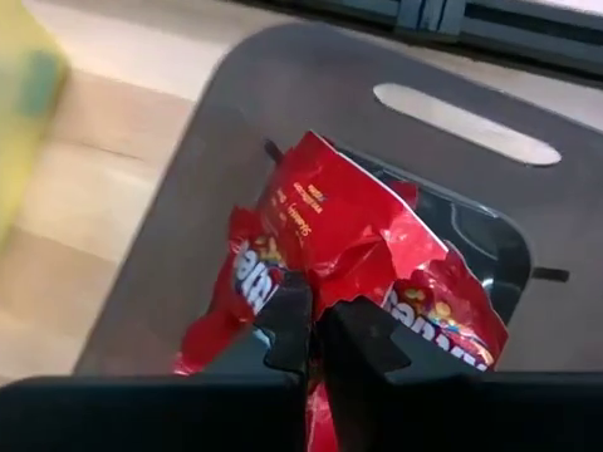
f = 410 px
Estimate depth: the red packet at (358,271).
About 10.3 cm.

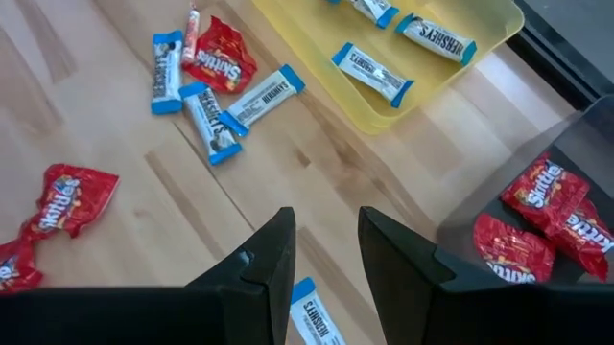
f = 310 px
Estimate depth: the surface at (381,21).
About 35.0 cm.

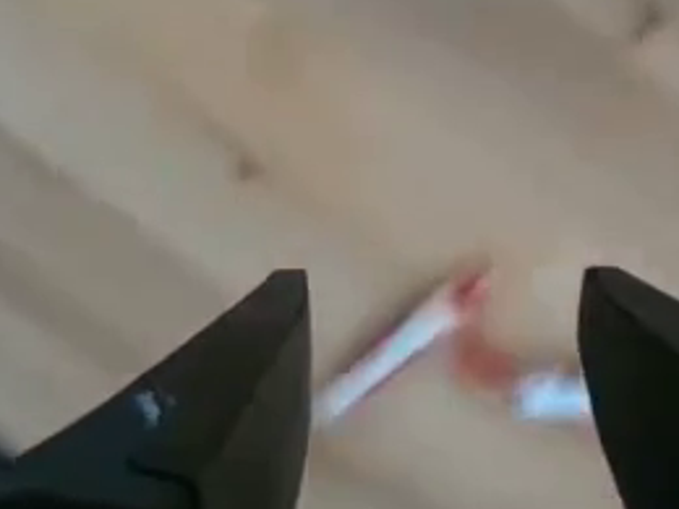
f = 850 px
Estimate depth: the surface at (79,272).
About 29.3 cm.

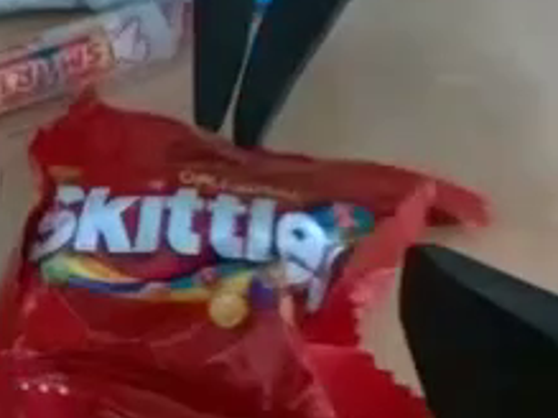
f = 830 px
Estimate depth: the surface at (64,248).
About 12.2 cm.

